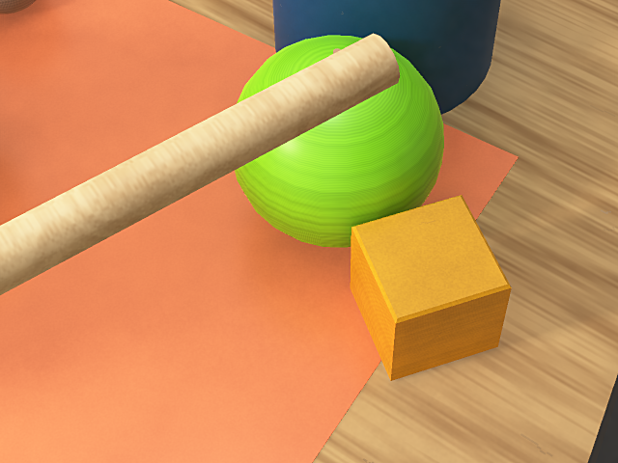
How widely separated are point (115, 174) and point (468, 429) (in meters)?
0.223

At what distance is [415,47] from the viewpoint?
1.392 feet

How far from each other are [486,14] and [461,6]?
21 mm

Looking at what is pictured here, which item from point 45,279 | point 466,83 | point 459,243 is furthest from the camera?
point 466,83

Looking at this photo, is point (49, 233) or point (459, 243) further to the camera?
point (459, 243)

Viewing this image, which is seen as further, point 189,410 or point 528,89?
point 528,89

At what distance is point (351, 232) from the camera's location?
1.281ft

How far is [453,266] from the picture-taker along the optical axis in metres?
0.372

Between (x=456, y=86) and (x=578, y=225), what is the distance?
7.2cm

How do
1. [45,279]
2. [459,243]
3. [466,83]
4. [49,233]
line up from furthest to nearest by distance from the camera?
[466,83] → [45,279] → [459,243] → [49,233]

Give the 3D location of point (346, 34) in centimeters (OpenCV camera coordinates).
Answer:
(1.3, -7.2, 42.2)

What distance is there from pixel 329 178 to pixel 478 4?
0.098m

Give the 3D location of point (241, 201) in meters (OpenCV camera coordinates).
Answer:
(-0.025, -0.011, 0.438)

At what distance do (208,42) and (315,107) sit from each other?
29.7 cm

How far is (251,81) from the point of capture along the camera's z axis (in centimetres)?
39.7

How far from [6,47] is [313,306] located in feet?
0.595

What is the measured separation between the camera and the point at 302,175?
0.377m

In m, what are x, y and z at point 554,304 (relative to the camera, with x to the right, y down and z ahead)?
(0.086, 0.026, 0.409)

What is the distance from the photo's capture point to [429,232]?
379 millimetres

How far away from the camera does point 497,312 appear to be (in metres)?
0.378

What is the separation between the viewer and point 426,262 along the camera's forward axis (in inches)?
14.67

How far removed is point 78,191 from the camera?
187 mm
